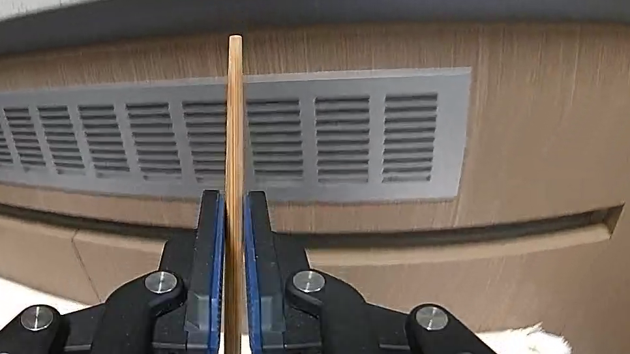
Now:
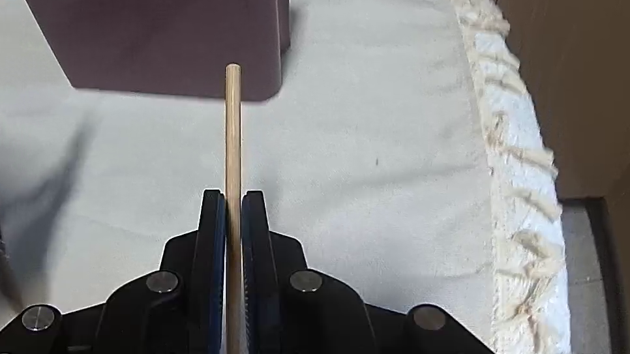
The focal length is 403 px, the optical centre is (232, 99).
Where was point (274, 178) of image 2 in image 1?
out of view
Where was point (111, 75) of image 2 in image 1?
out of view
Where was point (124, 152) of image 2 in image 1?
out of view
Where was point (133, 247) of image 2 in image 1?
out of view
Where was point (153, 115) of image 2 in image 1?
out of view
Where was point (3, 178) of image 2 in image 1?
out of view
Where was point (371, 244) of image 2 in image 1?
out of view
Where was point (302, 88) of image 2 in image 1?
out of view
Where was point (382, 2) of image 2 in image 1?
out of view
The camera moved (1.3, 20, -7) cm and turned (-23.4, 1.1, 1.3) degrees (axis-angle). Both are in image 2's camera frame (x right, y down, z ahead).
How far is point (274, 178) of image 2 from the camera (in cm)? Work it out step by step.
In image 1: out of view, so can't triangulate
Depth by eye ≈ 23.1 cm
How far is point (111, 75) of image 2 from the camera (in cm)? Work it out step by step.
In image 1: out of view, so can't triangulate
Depth by eye ≈ 29.5 cm
